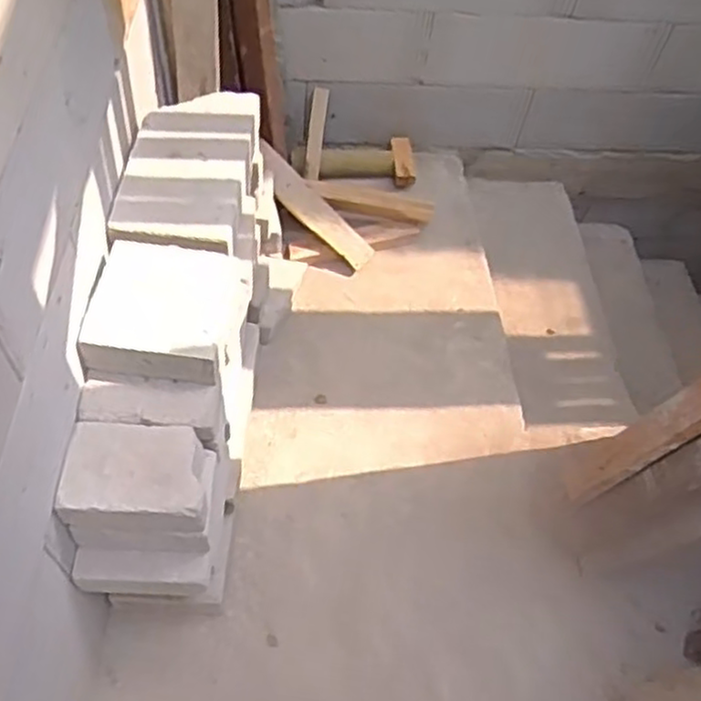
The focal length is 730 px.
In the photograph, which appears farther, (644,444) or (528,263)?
(528,263)

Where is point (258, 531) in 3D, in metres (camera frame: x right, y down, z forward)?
(-0.179, 0.354, 1.421)

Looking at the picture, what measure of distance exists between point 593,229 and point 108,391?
5.766 feet

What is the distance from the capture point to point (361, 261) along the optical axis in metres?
1.779

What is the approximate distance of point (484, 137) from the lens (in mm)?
2053

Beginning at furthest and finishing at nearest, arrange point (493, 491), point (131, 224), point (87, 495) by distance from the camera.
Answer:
1. point (493, 491)
2. point (131, 224)
3. point (87, 495)

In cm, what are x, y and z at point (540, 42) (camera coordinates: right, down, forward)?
(47.5, -76.9, 181.6)

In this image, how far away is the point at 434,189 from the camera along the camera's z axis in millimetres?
2030

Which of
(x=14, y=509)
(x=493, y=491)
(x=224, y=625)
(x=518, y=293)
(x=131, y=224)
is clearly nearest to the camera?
(x=14, y=509)

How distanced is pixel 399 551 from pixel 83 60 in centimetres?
103.3

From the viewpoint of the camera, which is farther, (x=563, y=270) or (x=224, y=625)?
(x=563, y=270)

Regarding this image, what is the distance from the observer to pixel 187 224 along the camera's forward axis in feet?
3.843

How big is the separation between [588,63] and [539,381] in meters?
0.833

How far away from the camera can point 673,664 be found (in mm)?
1354

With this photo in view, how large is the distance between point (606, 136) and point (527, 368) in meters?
0.762

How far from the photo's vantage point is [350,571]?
1422mm

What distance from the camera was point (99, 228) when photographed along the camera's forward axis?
1.121 metres

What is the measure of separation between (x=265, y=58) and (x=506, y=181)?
93.8 centimetres

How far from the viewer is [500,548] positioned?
1.475m

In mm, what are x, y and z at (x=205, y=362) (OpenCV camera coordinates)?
(-214, 18, 1079)

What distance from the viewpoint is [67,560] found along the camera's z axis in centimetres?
104.9

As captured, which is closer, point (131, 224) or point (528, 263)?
point (131, 224)

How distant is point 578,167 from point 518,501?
3.763 feet
